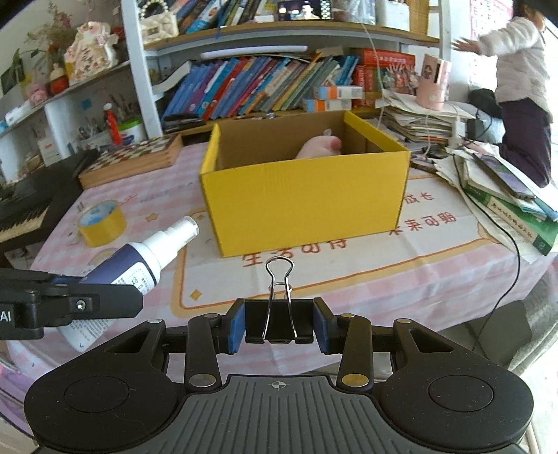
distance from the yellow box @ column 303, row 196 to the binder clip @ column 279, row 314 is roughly 18 centimeters
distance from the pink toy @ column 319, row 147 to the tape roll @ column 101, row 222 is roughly 38 centimeters
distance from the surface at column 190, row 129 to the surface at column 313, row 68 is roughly 42 centimeters
